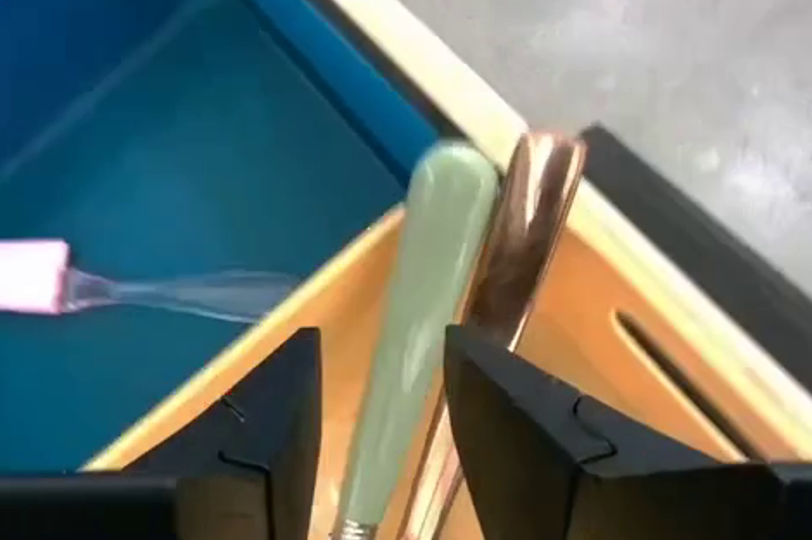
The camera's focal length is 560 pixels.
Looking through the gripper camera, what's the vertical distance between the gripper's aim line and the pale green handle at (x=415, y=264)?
0.4 in up.
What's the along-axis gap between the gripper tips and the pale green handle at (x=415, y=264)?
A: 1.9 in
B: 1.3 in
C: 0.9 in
C
